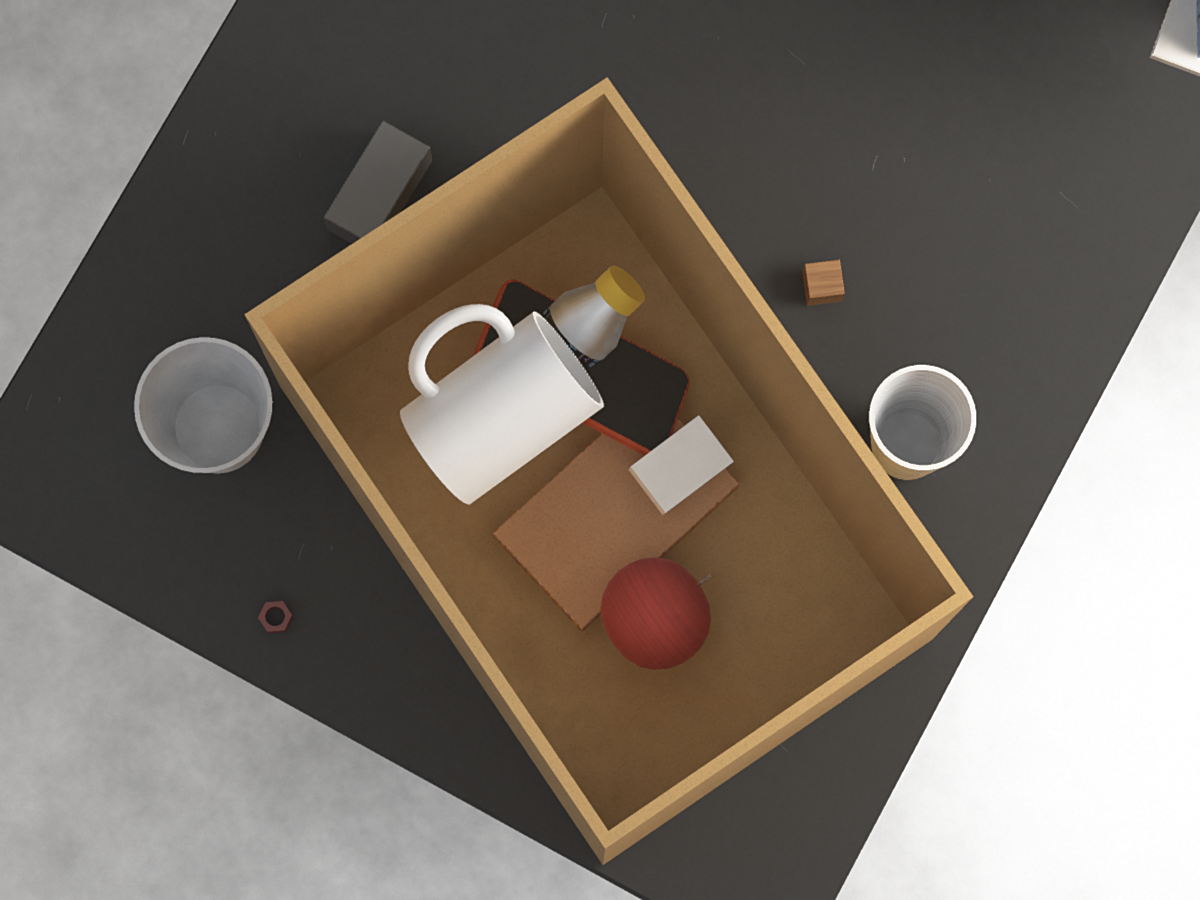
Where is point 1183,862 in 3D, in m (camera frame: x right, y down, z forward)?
(0.512, 0.362, 2.730)

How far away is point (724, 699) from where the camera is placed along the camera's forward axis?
2.021 m

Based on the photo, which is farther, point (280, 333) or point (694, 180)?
point (694, 180)

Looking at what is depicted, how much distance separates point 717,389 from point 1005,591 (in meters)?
0.786

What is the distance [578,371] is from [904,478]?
253 millimetres

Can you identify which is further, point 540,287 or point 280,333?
point 540,287

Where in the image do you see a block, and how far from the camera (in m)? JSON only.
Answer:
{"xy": [823, 282], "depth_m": 2.049}

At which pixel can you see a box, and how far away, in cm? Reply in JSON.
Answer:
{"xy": [378, 183], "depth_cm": 204.7}

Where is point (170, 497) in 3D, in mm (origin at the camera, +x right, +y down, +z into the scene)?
(-283, 31, 2046)

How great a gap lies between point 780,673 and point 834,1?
0.459 m

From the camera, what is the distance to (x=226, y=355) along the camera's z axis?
1999mm

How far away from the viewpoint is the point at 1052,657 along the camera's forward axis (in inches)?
108.69

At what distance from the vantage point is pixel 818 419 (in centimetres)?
187.8

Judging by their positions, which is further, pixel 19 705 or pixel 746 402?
pixel 19 705

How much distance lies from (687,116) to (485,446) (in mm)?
343

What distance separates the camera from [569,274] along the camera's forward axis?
6.792 ft

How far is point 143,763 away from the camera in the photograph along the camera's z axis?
2740 millimetres

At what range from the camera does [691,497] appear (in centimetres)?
202.4

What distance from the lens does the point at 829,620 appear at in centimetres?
203.1
